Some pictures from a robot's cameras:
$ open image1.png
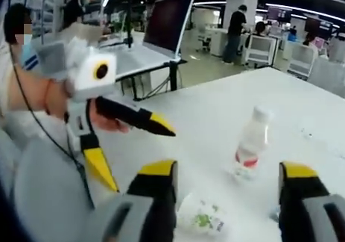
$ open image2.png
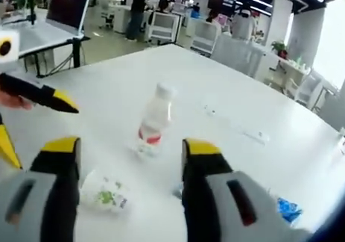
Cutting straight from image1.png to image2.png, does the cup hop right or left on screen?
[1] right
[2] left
[2]
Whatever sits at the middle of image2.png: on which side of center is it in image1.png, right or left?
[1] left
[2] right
[2]
